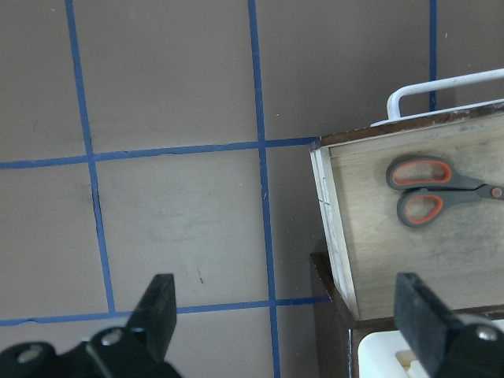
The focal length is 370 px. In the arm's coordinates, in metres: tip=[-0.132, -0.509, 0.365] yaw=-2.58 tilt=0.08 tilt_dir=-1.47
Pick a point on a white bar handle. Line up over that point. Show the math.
White bar handle: pixel (483, 76)
Going straight down, the gripper lands at: (264, 180)
Gap right in the picture ≈ 0.219 m
Gap up in the picture ≈ 0.117 m
Picture right, in the arm's axes = (cos(yaw), sin(yaw)) = (cos(-2.58), sin(-2.58)) = (-0.846, -0.533)
Picture up, in the arm's axes = (-sin(yaw), cos(yaw)) = (0.533, -0.846)
Move = gap right * picture right + gap up * picture up = 0.219 * (-0.846, -0.533) + 0.117 * (0.533, -0.846) = (-0.123, -0.216) m
New position = tip + move = (-0.132, -0.509) + (-0.123, -0.216) = (-0.255, -0.725) m
Distance to move = sqrt((-0.123)^2 + (-0.216)^2) = 0.249 m
Lined up before moving (within 0.02 m)? 0.249 >= 0.02, so no
